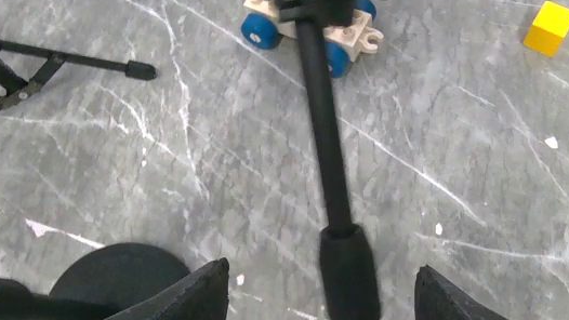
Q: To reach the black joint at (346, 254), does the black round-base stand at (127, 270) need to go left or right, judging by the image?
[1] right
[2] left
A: 1
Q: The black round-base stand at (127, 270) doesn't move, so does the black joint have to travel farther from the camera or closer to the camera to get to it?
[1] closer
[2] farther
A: 2
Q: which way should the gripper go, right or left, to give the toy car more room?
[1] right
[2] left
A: 2
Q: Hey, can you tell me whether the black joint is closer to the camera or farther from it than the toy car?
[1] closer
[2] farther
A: 1
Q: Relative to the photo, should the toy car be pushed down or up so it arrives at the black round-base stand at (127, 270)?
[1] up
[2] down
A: 2
